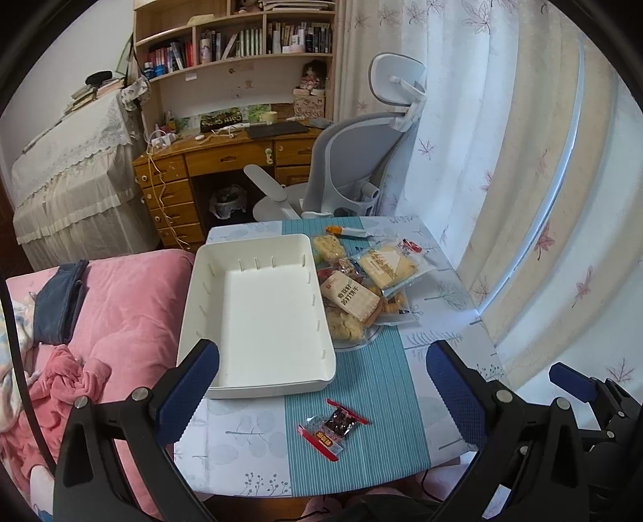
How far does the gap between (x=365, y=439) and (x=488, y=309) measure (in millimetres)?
392

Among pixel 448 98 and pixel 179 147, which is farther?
pixel 179 147

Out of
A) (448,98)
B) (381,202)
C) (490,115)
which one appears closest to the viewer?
(490,115)

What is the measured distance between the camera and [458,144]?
497 mm

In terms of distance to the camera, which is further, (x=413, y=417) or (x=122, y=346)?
(x=122, y=346)

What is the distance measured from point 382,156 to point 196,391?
99.2 centimetres

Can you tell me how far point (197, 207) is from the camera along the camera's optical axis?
1355 mm

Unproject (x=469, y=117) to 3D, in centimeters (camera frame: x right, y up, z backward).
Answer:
(34.7, 35.9, -41.1)

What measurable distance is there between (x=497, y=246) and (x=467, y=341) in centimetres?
21.5

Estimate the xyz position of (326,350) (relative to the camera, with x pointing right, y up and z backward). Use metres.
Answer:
(0.010, -0.134, -0.407)

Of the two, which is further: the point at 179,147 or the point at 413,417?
the point at 179,147

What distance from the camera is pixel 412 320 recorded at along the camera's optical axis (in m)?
0.49

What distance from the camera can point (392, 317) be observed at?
46.4cm

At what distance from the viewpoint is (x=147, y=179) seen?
1.09m

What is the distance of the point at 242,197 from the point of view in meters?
1.65

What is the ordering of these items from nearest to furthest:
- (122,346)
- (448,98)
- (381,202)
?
(448,98) < (122,346) < (381,202)

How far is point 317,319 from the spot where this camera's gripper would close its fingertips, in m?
0.35

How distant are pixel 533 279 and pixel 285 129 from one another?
1278 mm

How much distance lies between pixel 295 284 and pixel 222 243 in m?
0.19

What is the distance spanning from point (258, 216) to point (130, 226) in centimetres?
89.3

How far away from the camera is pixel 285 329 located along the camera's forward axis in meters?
0.47

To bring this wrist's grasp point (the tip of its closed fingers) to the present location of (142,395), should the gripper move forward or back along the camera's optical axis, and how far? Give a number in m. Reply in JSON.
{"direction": "back", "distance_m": 0.067}

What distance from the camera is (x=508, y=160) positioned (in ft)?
1.07

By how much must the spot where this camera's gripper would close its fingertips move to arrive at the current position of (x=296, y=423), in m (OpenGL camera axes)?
(-0.039, -0.214, -0.220)

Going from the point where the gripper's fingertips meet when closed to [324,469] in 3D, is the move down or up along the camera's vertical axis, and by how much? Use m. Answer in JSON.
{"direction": "down", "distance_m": 0.275}

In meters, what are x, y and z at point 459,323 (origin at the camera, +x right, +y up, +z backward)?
(0.317, -0.116, -0.491)

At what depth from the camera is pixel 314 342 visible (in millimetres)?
455
